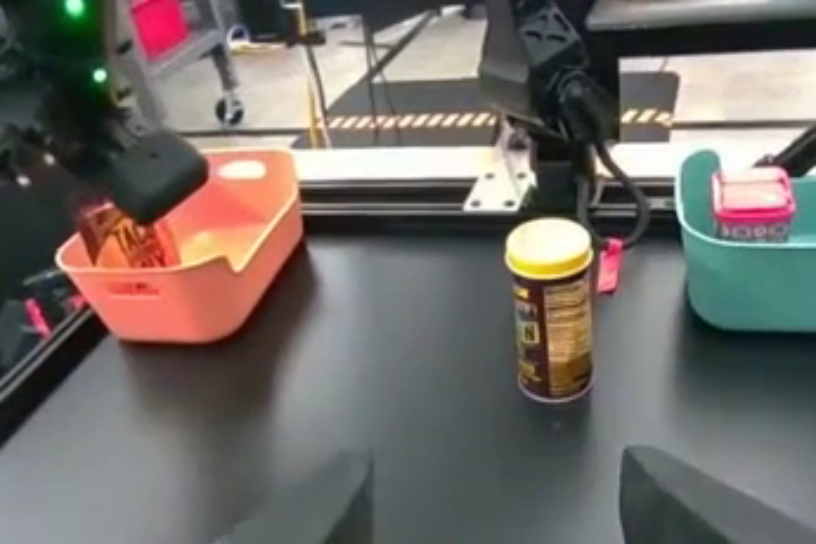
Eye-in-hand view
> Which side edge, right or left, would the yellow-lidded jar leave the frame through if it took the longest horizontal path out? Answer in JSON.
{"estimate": "left"}
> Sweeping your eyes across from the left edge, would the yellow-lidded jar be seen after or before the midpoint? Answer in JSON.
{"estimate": "after"}
